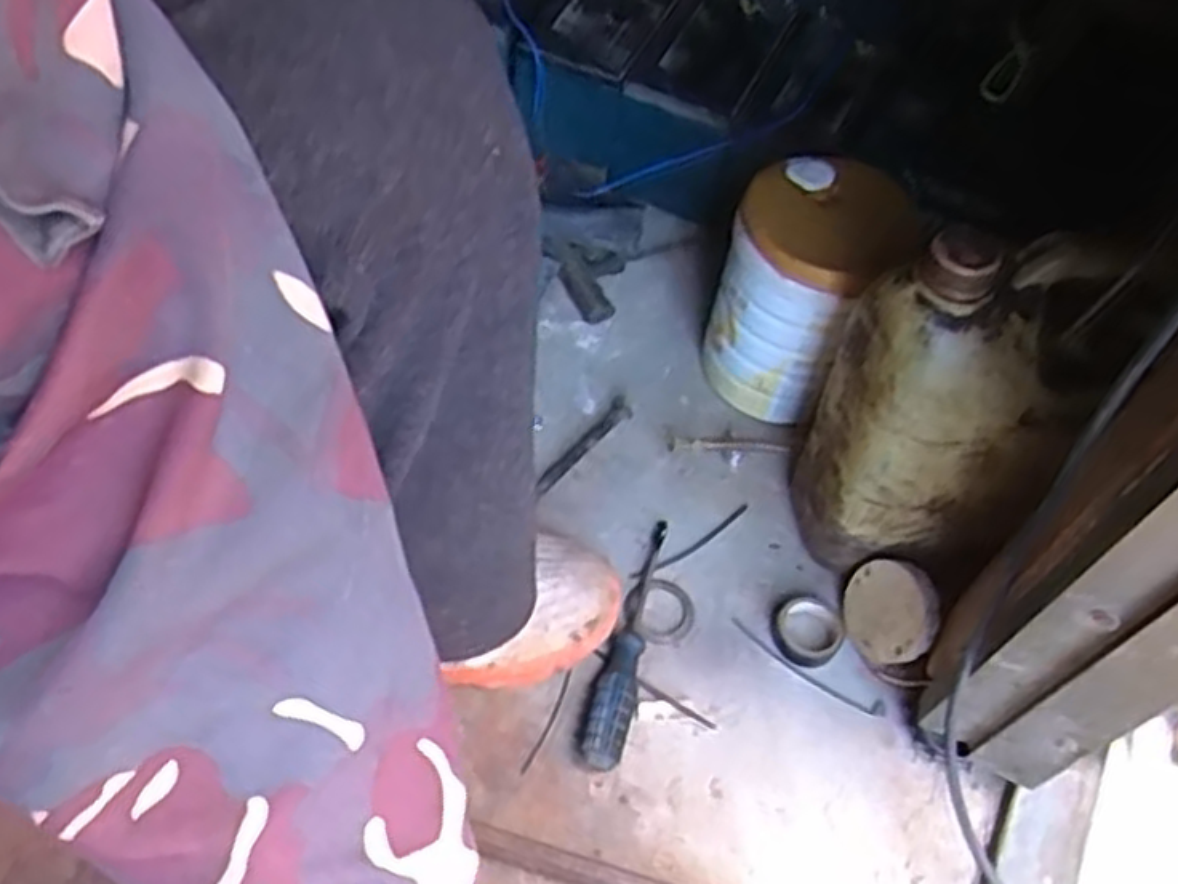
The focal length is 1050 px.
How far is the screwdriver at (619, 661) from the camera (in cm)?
72.1
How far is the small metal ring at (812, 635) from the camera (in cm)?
73.2
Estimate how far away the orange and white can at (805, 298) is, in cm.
79.9
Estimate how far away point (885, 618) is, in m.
0.706
